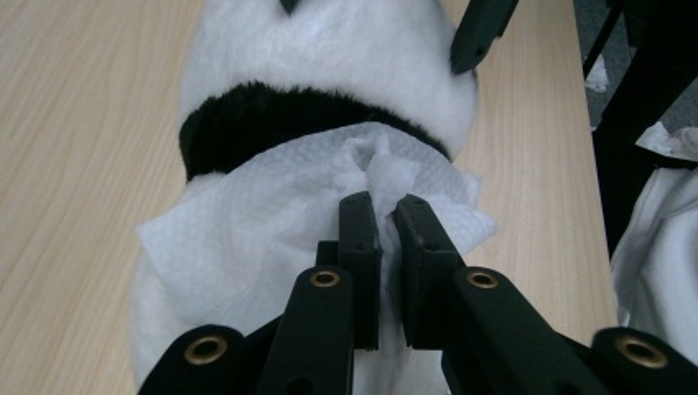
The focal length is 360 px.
Input: Determine whether the white paper wipe @ [265, 231] is positioned at a distance of less than 200 millimeters from the camera. True or false?
Output: True.
Input: As seen in the photo, which lies farther from the camera: the point at [180, 65] or the point at [469, 242]? Reply in plain English.
Output: The point at [180, 65] is further.
Input: For the point at [321, 175] and the point at [660, 234], which is farther from the camera? Reply in plain English.
Output: That would be the point at [660, 234].
Input: Which is farther out, the point at [224, 328] or the point at [407, 316]? Reply in plain English.
Output: The point at [407, 316] is further away.
